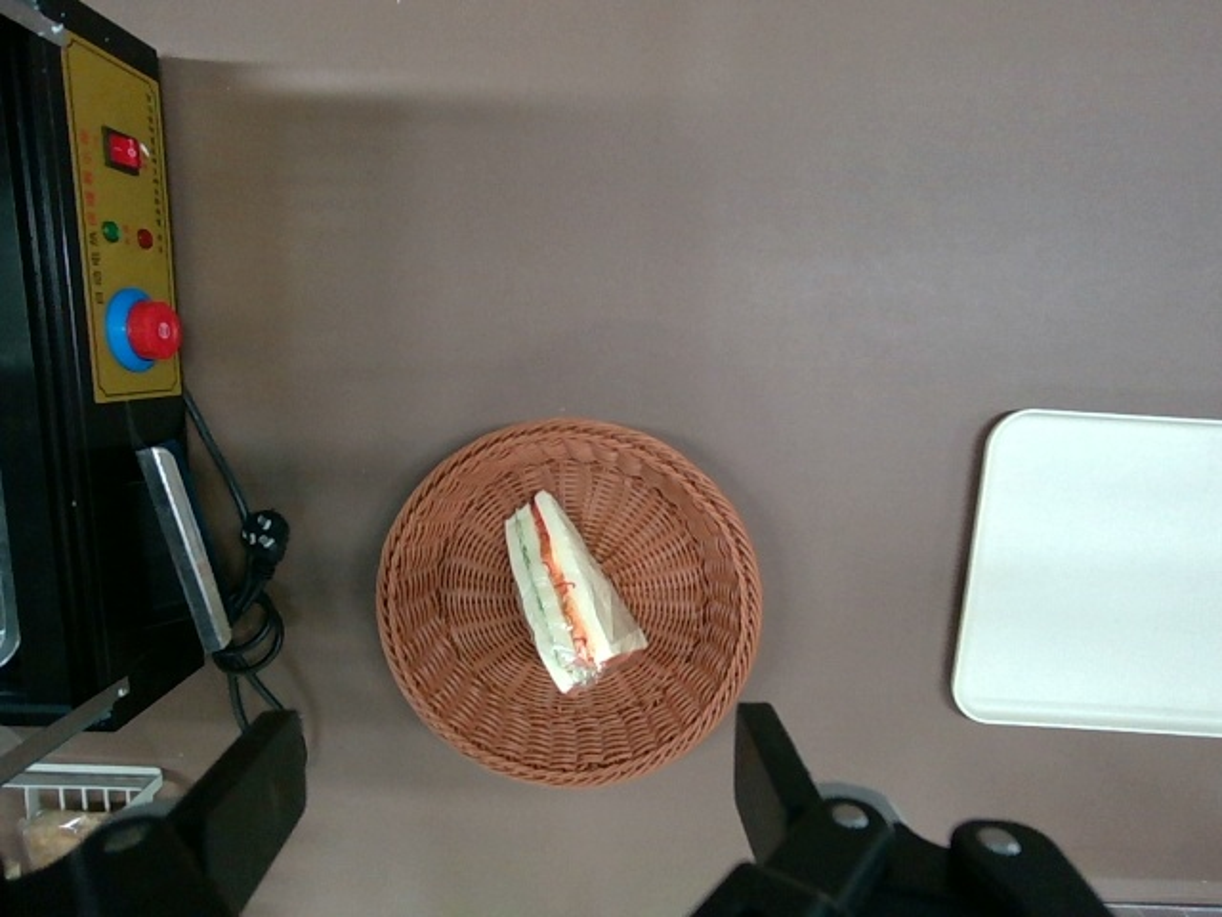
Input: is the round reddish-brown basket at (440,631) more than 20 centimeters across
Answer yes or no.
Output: yes
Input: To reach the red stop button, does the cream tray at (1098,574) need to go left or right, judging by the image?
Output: left
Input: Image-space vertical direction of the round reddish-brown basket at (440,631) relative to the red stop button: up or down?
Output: down
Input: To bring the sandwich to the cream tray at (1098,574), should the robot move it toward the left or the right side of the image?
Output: right
